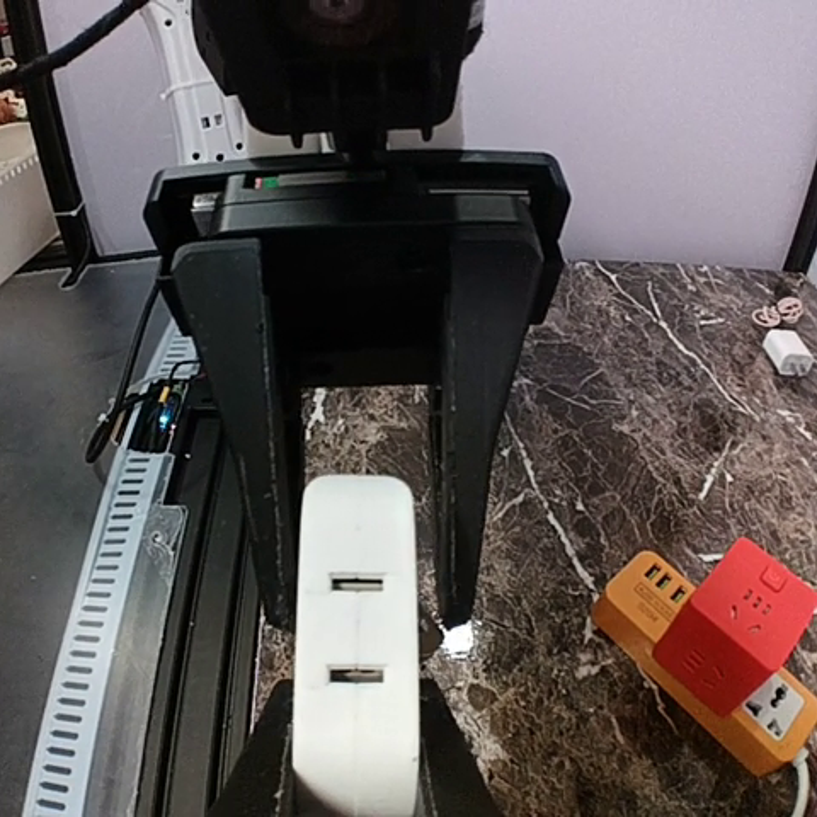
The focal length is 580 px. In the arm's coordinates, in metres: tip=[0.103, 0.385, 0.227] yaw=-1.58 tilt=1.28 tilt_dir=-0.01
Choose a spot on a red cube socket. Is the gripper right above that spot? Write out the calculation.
Red cube socket: pixel (736, 630)
Where the gripper would land: (357, 706)
Offset right in the image: about 0.172 m
Offset up in the image: about 0.059 m
Image right, in the arm's axes = (cos(yaw), sin(yaw)) = (cos(-1.58), sin(-1.58)) = (-0.009, -1.000)
Image up, in the arm's axes = (-sin(yaw), cos(yaw)) = (1.000, -0.009)
Move = offset right * image right + offset up * image up = 0.172 * (-0.009, -1.000) + 0.059 * (1.000, -0.009) = (0.057, -0.173) m
New position = tip + move = (0.103, 0.385) + (0.057, -0.173) = (0.160, 0.212) m
Length of the move = sqrt(0.057^2 + (-0.173)^2) = 0.182 m
Lined up (within 0.02 m)? 0.182 >= 0.02, so no
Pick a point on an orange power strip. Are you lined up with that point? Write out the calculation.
Orange power strip: pixel (770, 727)
Where the gripper would land: (357, 706)
Offset right in the image: about 0.224 m
Offset up in the image: about 0.020 m (as if seen from straight overhead; perspective puts the point's pixel below the landing spot)
Image right, in the arm's axes = (cos(yaw), sin(yaw)) = (cos(-1.58), sin(-1.58)) = (-0.009, -1.000)
Image up, in the arm's axes = (-sin(yaw), cos(yaw)) = (1.000, -0.009)
Move = offset right * image right + offset up * image up = 0.224 * (-0.009, -1.000) + 0.020 * (1.000, -0.009) = (0.018, -0.224) m
New position = tip + move = (0.103, 0.385) + (0.018, -0.224) = (0.121, 0.161) m
Length of the move = sqrt(0.018^2 + (-0.224)^2) = 0.225 m
Lined up (within 0.02 m)? 0.225 >= 0.02, so no
